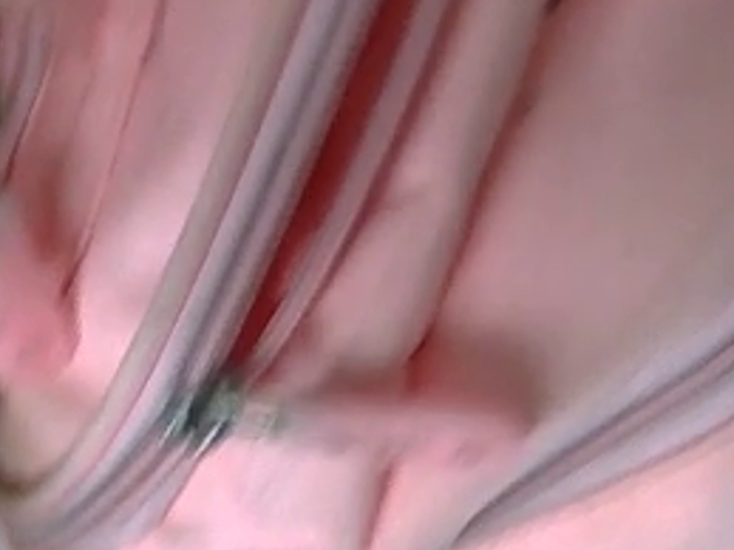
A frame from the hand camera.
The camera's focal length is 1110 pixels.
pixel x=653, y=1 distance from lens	13.6 centimetres
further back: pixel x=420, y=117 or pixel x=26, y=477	pixel x=26, y=477
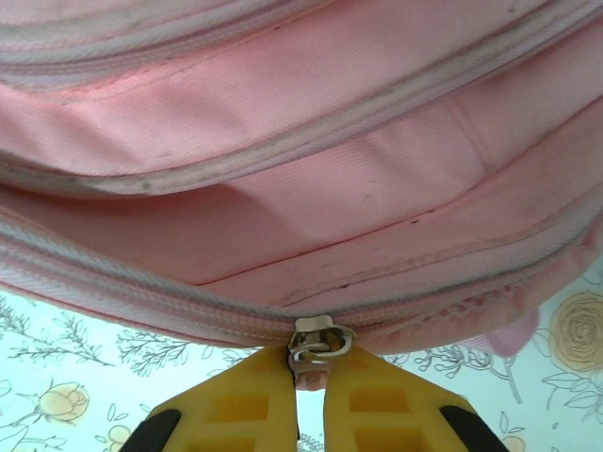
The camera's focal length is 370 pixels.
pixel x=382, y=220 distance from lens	11.8 centimetres
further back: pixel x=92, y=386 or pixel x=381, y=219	pixel x=92, y=386
